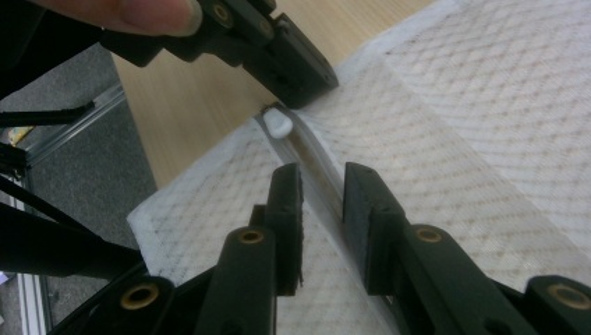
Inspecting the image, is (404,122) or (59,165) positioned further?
(59,165)

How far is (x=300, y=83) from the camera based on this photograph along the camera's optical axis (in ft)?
0.43

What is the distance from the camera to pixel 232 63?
4.73 inches

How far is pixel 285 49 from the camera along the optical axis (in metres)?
0.12

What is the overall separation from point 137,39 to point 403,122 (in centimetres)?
11.3

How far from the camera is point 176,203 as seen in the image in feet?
0.50

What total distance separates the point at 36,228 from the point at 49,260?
0.143ft

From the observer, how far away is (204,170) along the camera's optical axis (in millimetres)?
154

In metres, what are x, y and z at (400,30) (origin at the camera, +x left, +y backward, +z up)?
(-0.053, -0.152, 0.069)

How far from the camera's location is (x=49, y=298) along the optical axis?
981mm

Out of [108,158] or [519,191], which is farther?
[108,158]

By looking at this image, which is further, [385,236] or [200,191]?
[200,191]

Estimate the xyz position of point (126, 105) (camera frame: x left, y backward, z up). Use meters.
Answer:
(0.610, -1.089, 0.223)

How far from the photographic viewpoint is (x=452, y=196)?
0.399ft

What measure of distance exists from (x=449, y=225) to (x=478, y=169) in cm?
2.6

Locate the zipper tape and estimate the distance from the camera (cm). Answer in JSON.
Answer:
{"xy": [314, 158], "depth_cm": 14.1}

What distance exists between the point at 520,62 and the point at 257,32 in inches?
4.47

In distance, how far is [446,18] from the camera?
0.480 ft
